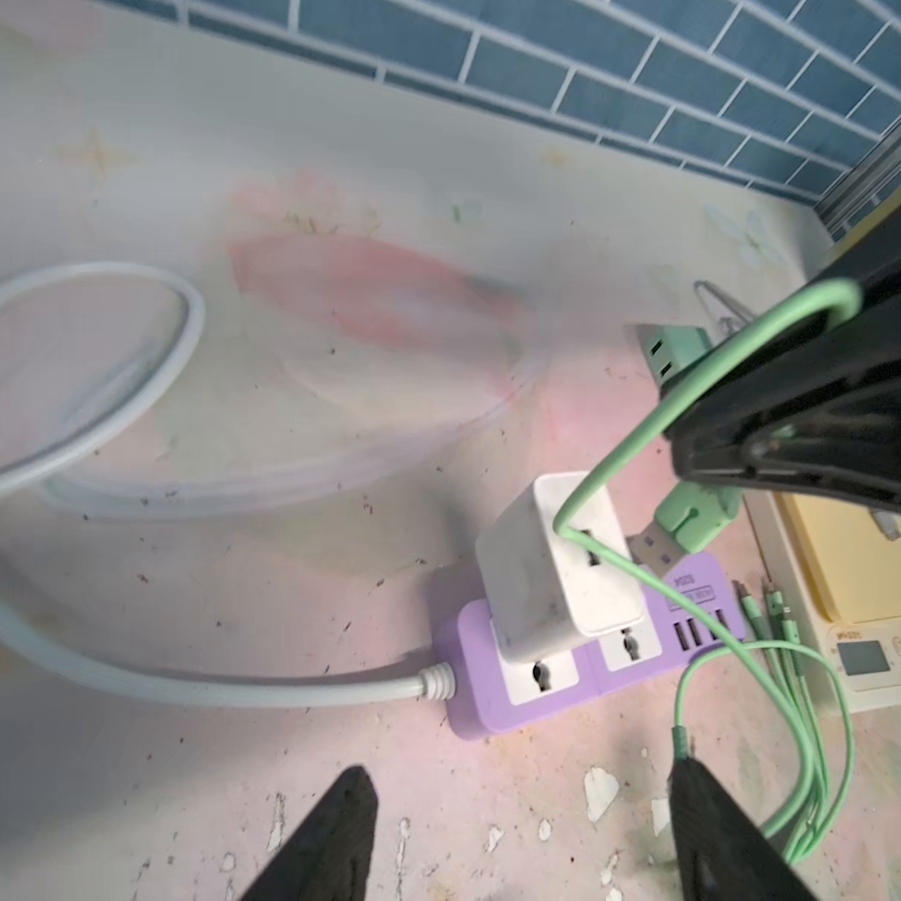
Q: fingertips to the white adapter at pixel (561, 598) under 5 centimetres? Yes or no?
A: no
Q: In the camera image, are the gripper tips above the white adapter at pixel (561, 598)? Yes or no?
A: no
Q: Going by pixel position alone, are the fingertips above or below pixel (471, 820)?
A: above
